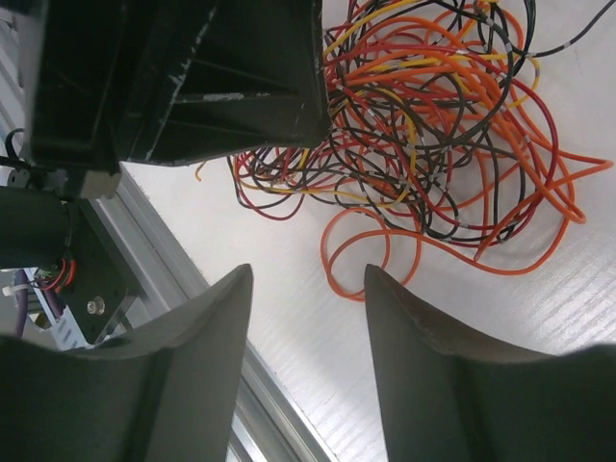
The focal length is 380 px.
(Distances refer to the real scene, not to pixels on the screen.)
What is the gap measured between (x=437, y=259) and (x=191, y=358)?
0.13m

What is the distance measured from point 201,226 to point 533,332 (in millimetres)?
196

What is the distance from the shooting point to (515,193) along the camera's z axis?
0.16 meters

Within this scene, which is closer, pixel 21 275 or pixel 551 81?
pixel 551 81

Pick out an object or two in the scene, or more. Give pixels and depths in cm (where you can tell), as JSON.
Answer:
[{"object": "aluminium rail", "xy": [164, 241], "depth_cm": 26.7}, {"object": "cables", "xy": [433, 125]}]

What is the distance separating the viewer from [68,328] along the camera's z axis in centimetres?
31.5

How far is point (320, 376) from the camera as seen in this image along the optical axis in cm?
20.5

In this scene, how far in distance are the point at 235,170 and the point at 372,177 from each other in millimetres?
88

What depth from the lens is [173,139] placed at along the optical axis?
101mm

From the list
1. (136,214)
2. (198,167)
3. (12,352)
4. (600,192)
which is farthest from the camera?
(136,214)

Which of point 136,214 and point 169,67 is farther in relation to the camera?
point 136,214

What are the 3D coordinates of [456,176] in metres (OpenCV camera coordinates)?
(0.068, -0.027, 0.173)

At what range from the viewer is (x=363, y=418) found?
192 millimetres

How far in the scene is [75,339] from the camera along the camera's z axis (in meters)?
0.31

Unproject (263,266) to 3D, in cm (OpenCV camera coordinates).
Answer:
(-2.7, 1.8, 22.5)

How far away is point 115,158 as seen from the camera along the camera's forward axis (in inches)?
3.23

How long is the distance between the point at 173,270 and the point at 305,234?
10.8 centimetres

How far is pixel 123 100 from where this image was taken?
80 mm
